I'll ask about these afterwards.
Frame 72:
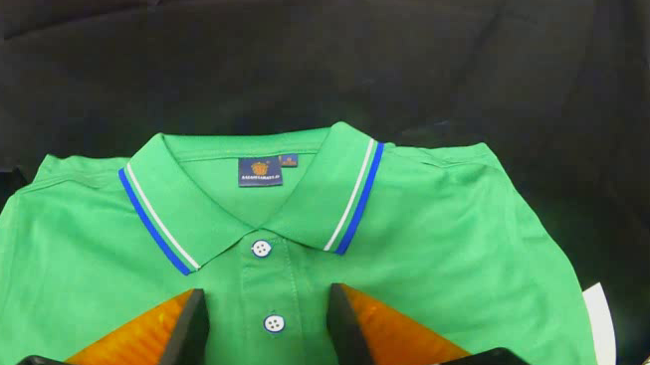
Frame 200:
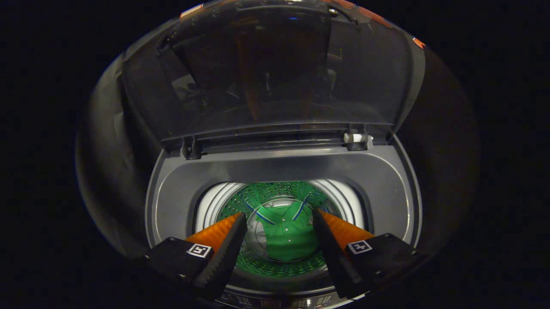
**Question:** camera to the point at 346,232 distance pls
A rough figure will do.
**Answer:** Estimated at 90 mm.

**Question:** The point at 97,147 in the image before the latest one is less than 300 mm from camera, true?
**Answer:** no

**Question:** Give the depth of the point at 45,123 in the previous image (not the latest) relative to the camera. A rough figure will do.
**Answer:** Around 498 mm.

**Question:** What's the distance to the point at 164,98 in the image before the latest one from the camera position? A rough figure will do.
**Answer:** Somewhere near 545 mm.

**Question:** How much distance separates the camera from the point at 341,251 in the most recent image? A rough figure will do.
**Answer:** It's 66 mm away.

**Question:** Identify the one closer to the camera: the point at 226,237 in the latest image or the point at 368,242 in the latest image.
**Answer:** The point at 368,242 in the latest image, it seems.

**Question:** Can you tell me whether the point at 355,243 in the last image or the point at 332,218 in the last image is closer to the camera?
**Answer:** The point at 355,243 in the last image is the nearer one.

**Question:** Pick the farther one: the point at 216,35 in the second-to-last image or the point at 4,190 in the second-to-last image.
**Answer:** the point at 4,190 in the second-to-last image

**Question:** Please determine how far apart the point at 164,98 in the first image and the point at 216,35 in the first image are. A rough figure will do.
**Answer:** I'd say 181 mm.

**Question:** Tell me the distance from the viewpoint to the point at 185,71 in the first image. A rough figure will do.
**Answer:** Looks like 512 mm.

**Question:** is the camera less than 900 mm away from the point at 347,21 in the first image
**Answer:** yes

